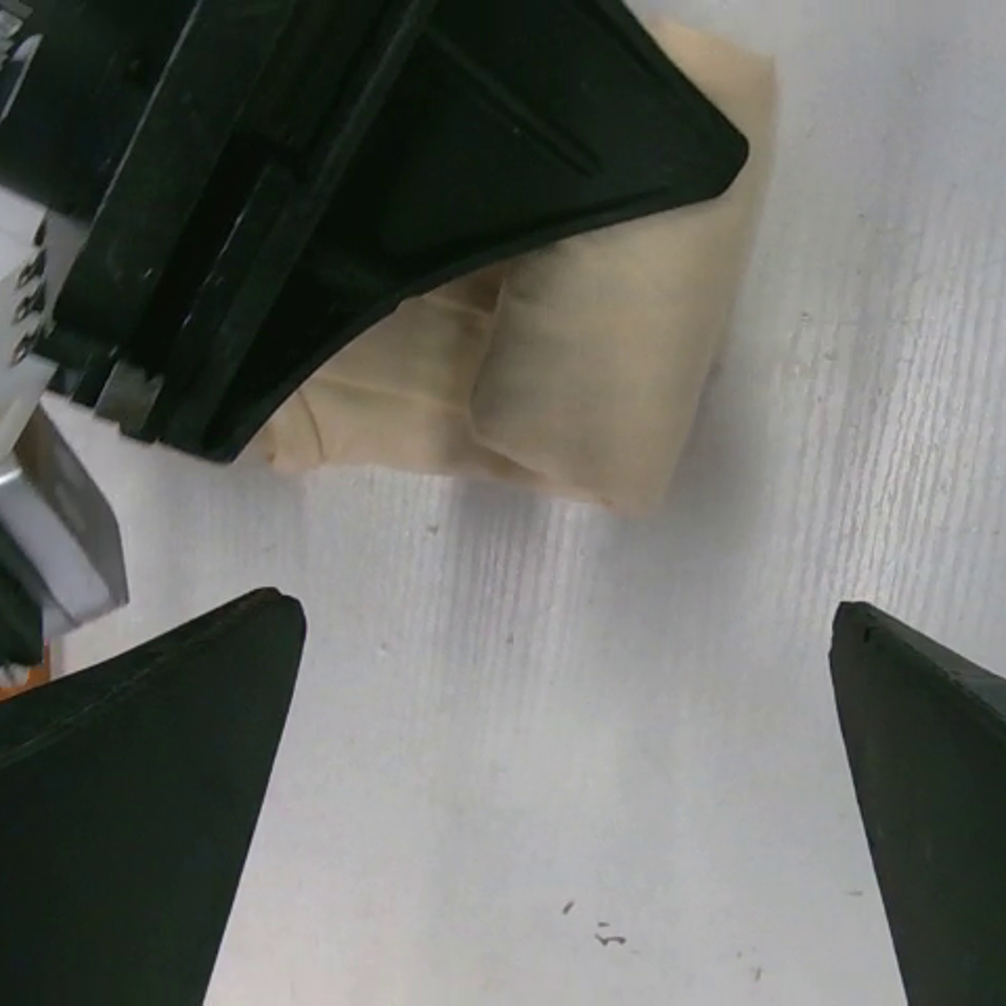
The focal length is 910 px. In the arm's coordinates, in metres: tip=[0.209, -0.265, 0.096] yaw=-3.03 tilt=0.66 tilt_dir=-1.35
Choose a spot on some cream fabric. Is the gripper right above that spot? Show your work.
Cream fabric: pixel (527, 378)
Spot straight below the gripper: (605, 501)
Gap right in the picture ≈ -0.013 m
Gap up in the picture ≈ 0.035 m
Picture right, in the arm's axes = (cos(yaw), sin(yaw)) = (cos(-3.03), sin(-3.03)) = (-0.994, -0.111)
Picture up, in the arm's axes = (-sin(yaw), cos(yaw)) = (0.111, -0.994)
Move = gap right · picture right + gap up · picture up = -0.013 · (-0.994, -0.111) + 0.035 · (0.111, -0.994) = (0.017, -0.033) m
Target = tip + move = (0.209, -0.265) + (0.017, -0.033) = (0.226, -0.298) m
Distance to move = √(0.017² + (-0.033)²) = 0.037 m
Lined up (within 0.02 m)? 0.037 ≥ 0.02, so no
